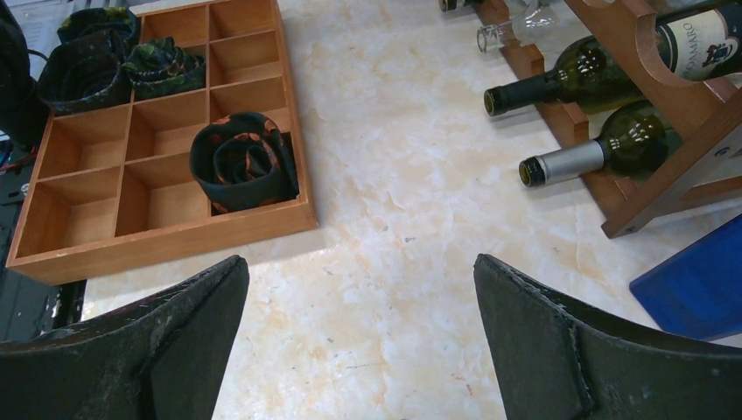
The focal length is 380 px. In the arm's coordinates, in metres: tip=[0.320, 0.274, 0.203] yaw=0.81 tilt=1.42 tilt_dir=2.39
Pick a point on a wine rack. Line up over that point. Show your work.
Wine rack: pixel (699, 105)
Going straight down, the gripper lands at: (371, 358)
Offset right in the picture ≈ 0.214 m
Offset up in the picture ≈ 0.125 m
Picture right, in the arm's axes = (cos(yaw), sin(yaw)) = (cos(0.81), sin(0.81)) = (0.689, 0.724)
Picture up, in the arm's axes = (-sin(yaw), cos(yaw)) = (-0.724, 0.689)
Move = offset right × picture right + offset up × picture up = 0.214 × (0.689, 0.724) + 0.125 × (-0.724, 0.689) = (0.057, 0.241) m
New position = tip + move = (0.320, 0.274) + (0.057, 0.241) = (0.377, 0.515) m
Distance to move = √(0.057² + 0.241²) = 0.248 m
Lined up to begin with (within 0.02 m)? 0.248 ≥ 0.02, so no
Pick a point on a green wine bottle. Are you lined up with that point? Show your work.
Green wine bottle: pixel (585, 80)
Going straight down, the gripper lands at: (371, 358)
Offset right in the picture ≈ 0.219 m
Offset up in the picture ≈ 0.254 m
Picture right, in the arm's axes = (cos(yaw), sin(yaw)) = (cos(0.81), sin(0.81)) = (0.689, 0.724)
Picture up, in the arm's axes = (-sin(yaw), cos(yaw)) = (-0.724, 0.689)
Move = offset right × picture right + offset up × picture up = 0.219 × (0.689, 0.724) + 0.254 × (-0.724, 0.689) = (-0.033, 0.334) m
New position = tip + move = (0.320, 0.274) + (-0.033, 0.334) = (0.287, 0.608) m
Distance to move = √((-0.033)² + 0.334²) = 0.336 m
Lined up (within 0.02 m)? 0.336 ≥ 0.02, so no
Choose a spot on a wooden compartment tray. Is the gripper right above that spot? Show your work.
Wooden compartment tray: pixel (116, 214)
Going straight down, the gripper lands at: (371, 358)
Offset right in the picture ≈ -0.228 m
Offset up in the picture ≈ 0.114 m
Picture right, in the arm's axes = (cos(yaw), sin(yaw)) = (cos(0.81), sin(0.81)) = (0.689, 0.724)
Picture up, in the arm's axes = (-sin(yaw), cos(yaw)) = (-0.724, 0.689)
Move = offset right × picture right + offset up × picture up = -0.228 × (0.689, 0.724) + 0.114 × (-0.724, 0.689) = (-0.240, -0.087) m
New position = tip + move = (0.320, 0.274) + (-0.240, -0.087) = (0.080, 0.187) m
Distance to move = √((-0.240)² + (-0.087)²) = 0.255 m
Lined up (within 0.02 m)? 0.255 ≥ 0.02, so no
